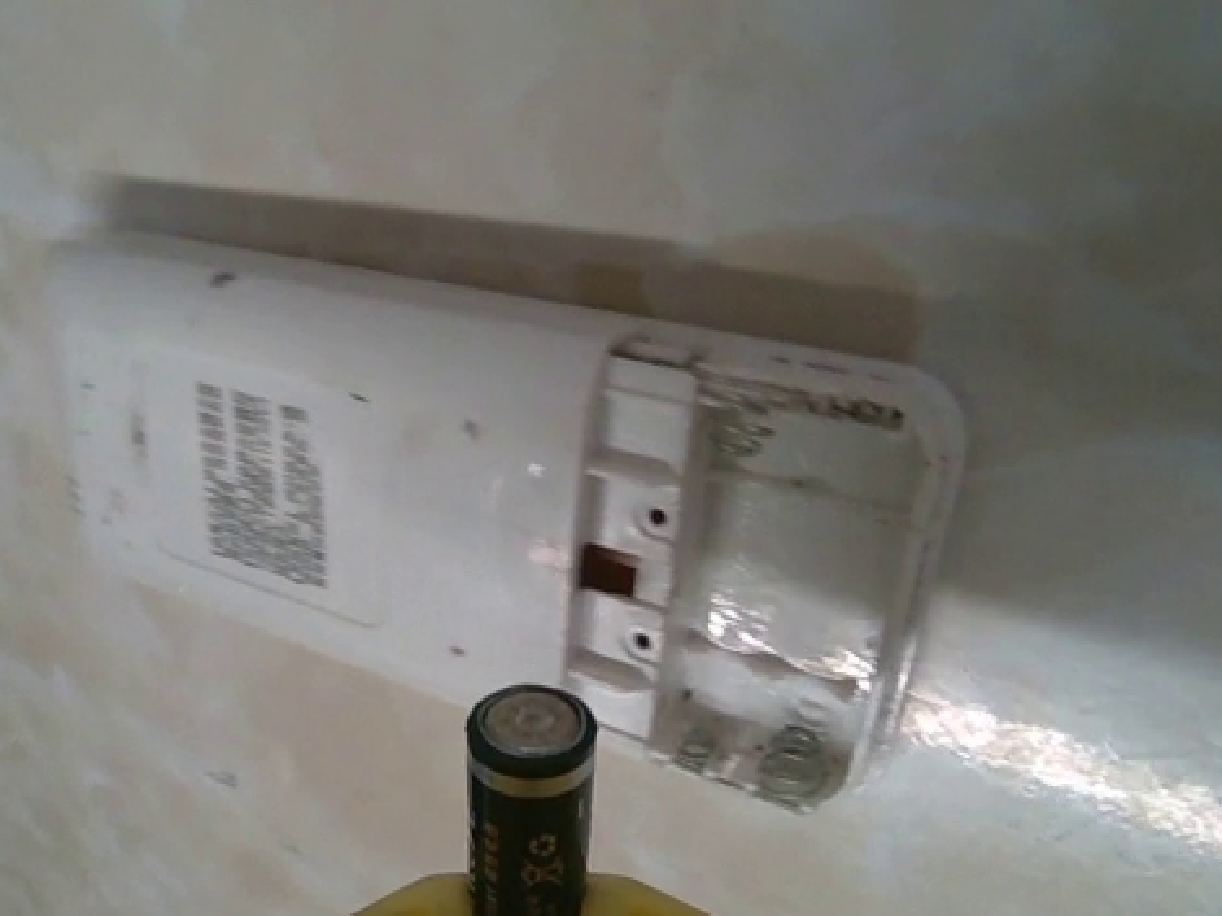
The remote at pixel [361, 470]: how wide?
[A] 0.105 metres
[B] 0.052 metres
[B] 0.052 metres
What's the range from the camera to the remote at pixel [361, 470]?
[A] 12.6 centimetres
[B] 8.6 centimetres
[A] 12.6 centimetres
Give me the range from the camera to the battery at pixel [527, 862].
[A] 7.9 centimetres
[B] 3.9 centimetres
[A] 7.9 centimetres
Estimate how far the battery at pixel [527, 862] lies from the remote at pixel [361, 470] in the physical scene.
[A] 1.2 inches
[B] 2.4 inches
[B] 2.4 inches
